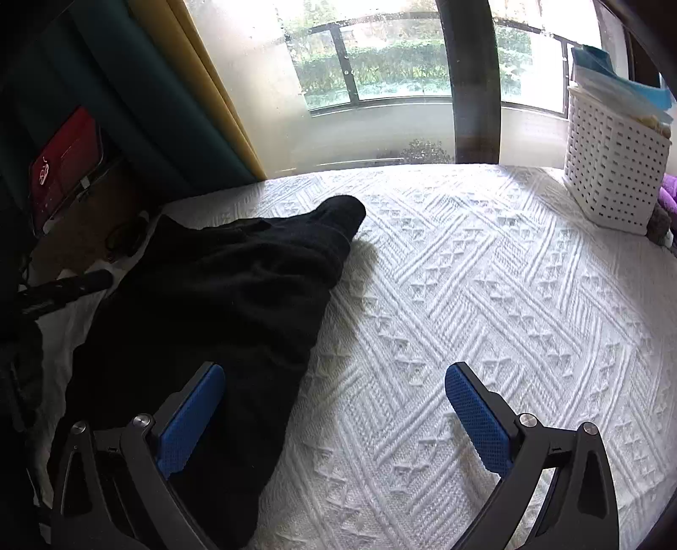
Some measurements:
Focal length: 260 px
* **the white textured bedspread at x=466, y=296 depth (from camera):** 14.9 cm
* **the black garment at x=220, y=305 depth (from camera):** 13.8 cm
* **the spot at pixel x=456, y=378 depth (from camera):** 9.7 cm
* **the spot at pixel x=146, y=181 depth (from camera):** 32.3 cm
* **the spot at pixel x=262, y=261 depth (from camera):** 16.0 cm
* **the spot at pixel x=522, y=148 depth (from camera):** 26.5 cm
